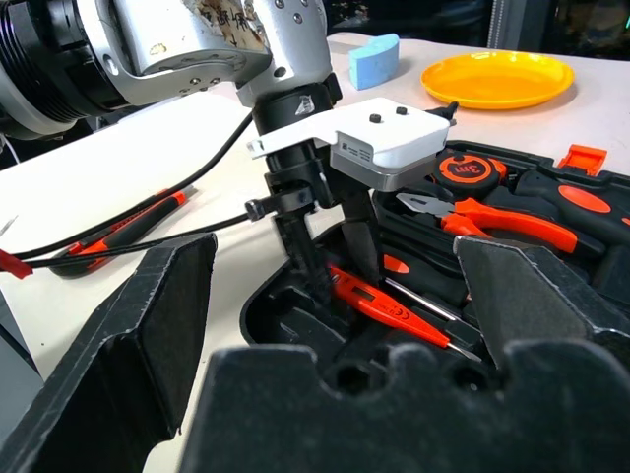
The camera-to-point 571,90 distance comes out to 471 millimetres.
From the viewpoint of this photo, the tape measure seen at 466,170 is 323 millimetres away.
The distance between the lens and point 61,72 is 175 millimetres.
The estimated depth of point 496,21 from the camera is 782 millimetres.
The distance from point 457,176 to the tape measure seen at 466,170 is 11 millimetres.
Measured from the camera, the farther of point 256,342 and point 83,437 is point 256,342.
